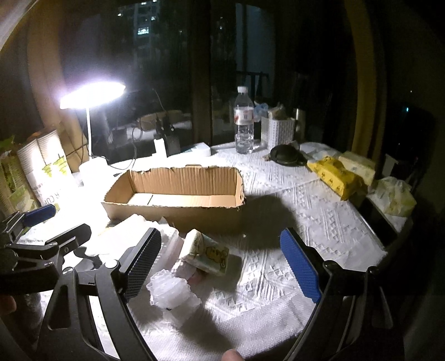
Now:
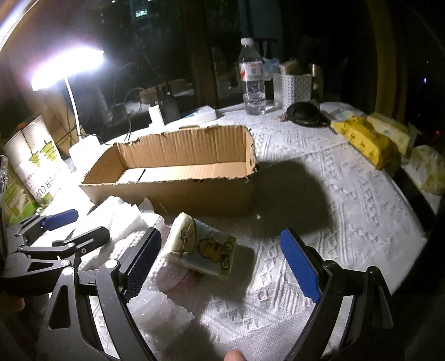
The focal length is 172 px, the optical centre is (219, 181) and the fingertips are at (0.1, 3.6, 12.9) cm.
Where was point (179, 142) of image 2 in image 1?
[184, 176]
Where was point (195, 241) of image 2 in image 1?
[203, 247]
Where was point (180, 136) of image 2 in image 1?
[185, 172]
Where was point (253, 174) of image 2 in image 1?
[243, 205]
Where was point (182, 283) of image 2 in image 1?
[192, 278]
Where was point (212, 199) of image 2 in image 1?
[213, 221]
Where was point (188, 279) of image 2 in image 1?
[196, 276]
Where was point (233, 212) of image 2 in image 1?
[227, 231]
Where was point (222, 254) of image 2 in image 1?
[220, 258]
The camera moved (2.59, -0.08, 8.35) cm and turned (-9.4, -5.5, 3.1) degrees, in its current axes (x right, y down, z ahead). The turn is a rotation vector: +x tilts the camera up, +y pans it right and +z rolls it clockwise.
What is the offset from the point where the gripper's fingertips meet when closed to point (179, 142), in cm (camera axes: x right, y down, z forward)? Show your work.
Match in image 1: (184, 176)
Lens distortion: small
With the camera's turn undone = (184, 176) rotated by (9.4, 5.5, -3.1) degrees = (200, 149)
Disparity in x = 200 - 179 = 21 px
Pixels from centre = 200 - 219 = -19 px
Depth = (focal length × move right - pixels from centre × move ahead) / disparity = (172 × 2.59 - (-19) × 8.35) / 21 = (445.48 - (-158.65)) / 21 = 604.13 / 21 = 28.8 cm
Right of the camera ≈ -7.0 cm
Down from the camera ≈ -6.7 cm
Offset = (right, down, depth) - fingertips = (-7.0, -6.7, 28.8) - (0.1, 3.6, 12.9) = (-7.1, -10.3, 15.9) cm
If I closed now, would that point be between the fingertips? no
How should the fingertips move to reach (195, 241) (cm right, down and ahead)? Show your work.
Match in image 1: (203, 247)
Lens distortion: small
With the camera's turn undone = (203, 247) rotated by (9.4, 5.5, -3.1) degrees = (223, 216)
Disparity in x = 223 - 195 = 28 px
Pixels from centre = 223 - 219 = 4 px
Depth = (focal length × move right - pixels from centre × move ahead) / disparity = (172 × 2.59 - 4 × 8.35) / 28 = (445.48 - 33.4) / 28 = 412.08 / 28 = 14.7 cm
Right of the camera ≈ -2.2 cm
Down from the camera ≈ 5.4 cm
Offset = (right, down, depth) - fingertips = (-2.2, 5.4, 14.7) - (0.1, 3.6, 12.9) = (-2.3, 1.8, 1.8) cm
If I closed now, would that point be between the fingertips? no
